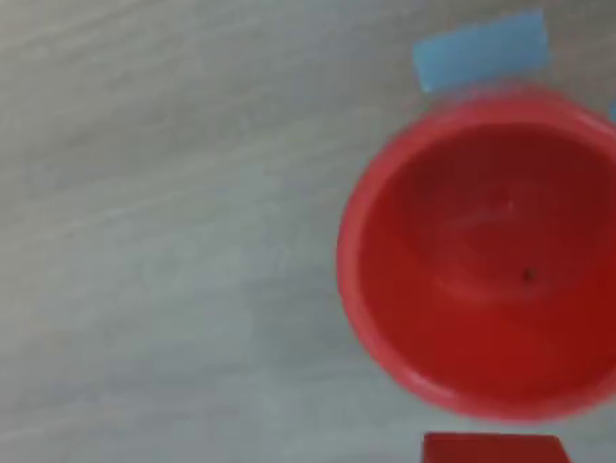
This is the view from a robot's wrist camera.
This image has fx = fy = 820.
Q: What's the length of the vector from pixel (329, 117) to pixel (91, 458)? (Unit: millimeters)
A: Roughly 193 mm in a straight line.
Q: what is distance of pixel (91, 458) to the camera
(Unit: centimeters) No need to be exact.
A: Looks like 37 cm.
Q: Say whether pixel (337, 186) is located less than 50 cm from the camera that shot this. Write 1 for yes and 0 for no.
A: 1
